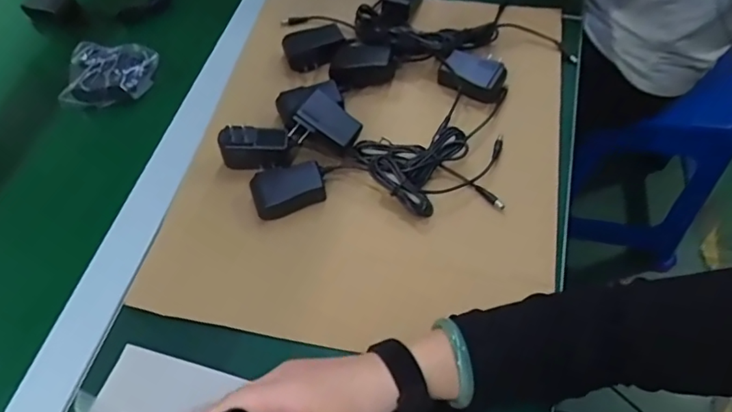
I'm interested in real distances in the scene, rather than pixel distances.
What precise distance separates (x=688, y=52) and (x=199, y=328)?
2.601 feet

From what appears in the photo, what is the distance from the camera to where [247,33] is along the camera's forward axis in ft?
2.322

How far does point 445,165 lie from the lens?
0.577 metres

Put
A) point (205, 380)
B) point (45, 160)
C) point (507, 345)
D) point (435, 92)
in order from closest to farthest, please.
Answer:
point (507, 345)
point (205, 380)
point (435, 92)
point (45, 160)

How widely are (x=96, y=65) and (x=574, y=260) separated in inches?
40.96

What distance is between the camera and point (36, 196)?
2.393 feet

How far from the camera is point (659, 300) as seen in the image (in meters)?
0.407

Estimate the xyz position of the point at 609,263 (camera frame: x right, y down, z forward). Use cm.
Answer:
(55.7, 13.1, 125.8)

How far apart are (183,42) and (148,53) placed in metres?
0.160

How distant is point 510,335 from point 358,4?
473 millimetres

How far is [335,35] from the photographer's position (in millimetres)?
670

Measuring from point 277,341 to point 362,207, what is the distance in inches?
6.19

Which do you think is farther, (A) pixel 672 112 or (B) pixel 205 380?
(A) pixel 672 112

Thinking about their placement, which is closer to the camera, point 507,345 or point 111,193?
point 507,345

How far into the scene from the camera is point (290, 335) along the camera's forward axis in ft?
1.817

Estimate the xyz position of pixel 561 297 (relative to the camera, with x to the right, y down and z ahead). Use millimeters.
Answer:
(159, 74, 446)

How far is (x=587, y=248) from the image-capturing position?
123.5cm

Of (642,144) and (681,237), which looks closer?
(642,144)

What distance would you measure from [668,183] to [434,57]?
3.246ft

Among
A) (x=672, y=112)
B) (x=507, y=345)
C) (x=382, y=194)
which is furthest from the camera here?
(x=672, y=112)

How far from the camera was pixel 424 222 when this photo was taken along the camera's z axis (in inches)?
21.68

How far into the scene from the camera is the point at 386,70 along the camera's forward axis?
636mm

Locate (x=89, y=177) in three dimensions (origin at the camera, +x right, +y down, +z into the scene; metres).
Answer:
(-0.374, -0.038, 0.741)
